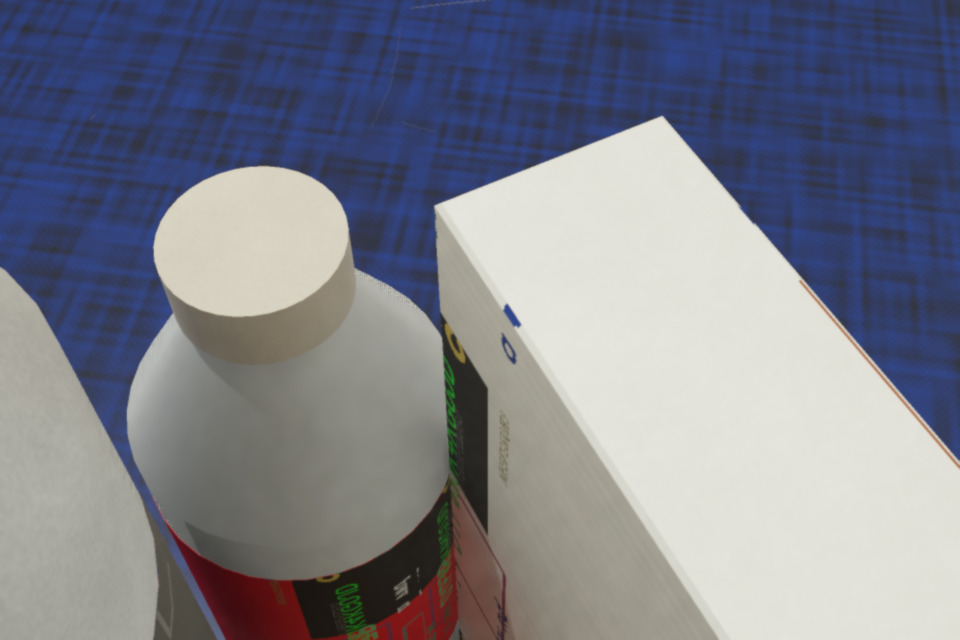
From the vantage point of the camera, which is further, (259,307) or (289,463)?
(289,463)

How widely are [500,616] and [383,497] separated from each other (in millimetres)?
47

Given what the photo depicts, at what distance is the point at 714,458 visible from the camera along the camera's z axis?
0.14 m

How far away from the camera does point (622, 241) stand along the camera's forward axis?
156 mm

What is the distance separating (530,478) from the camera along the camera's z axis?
17.1 cm

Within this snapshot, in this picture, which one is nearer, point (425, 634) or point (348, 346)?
point (348, 346)

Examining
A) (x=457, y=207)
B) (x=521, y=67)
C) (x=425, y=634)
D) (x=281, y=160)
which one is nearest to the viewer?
(x=457, y=207)

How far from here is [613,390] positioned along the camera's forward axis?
143mm

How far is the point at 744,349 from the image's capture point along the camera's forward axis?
0.479 ft

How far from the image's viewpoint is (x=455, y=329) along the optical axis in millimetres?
177

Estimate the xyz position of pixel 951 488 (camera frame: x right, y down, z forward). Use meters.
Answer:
(0.054, 0.019, 0.135)

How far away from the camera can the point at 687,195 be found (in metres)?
0.16

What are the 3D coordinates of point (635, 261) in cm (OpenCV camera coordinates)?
(2.1, -0.8, 15.4)

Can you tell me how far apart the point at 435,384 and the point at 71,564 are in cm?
10.2

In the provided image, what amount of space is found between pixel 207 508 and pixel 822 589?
0.11 meters

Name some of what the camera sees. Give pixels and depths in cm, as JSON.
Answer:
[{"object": "bottle", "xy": [295, 421], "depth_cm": 19.1}]

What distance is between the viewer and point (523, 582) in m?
0.20
